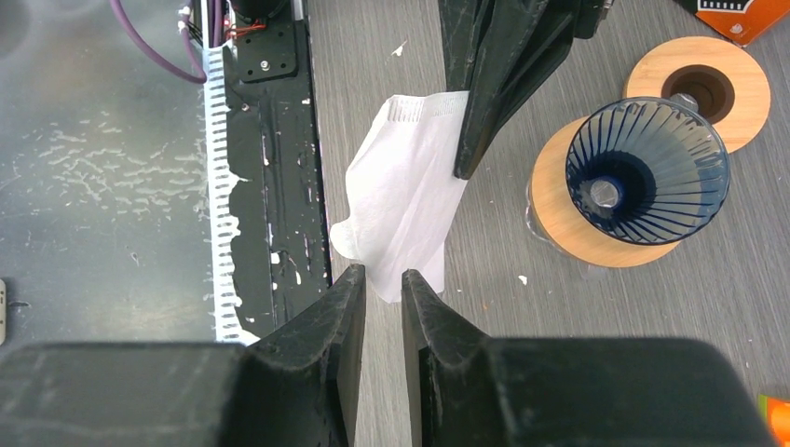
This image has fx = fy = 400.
Along the tool axis, the black base rail near (279, 186) sits beyond the tool tip by 23.8 cm.
The camera sees the dripper near (647, 172) at a depth of 29.9 cm.
Laterally, the black base rail near (279, 186) lies away from the gripper tips by 11.7 cm left.
Relative to the end effector, the dripper near (647, 172) falls on the right.
